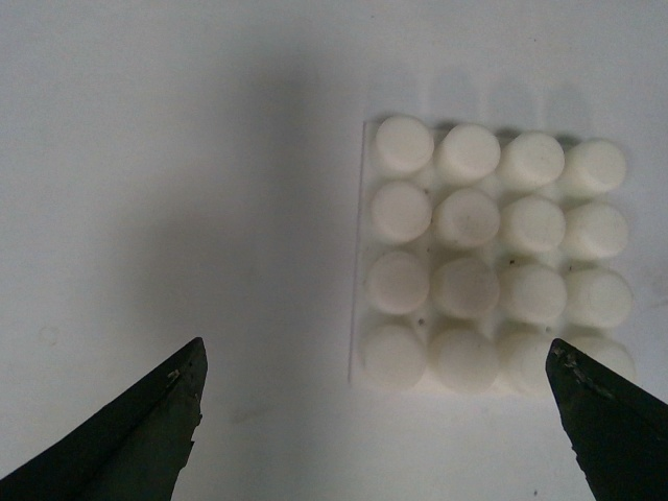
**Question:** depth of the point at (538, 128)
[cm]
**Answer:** 22.4

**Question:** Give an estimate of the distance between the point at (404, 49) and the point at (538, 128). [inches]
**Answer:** 3.3

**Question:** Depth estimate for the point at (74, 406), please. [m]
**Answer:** 0.180

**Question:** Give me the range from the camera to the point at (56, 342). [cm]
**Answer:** 18.3

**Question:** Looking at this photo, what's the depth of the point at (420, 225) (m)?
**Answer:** 0.193

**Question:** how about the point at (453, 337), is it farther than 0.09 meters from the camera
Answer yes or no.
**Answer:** yes

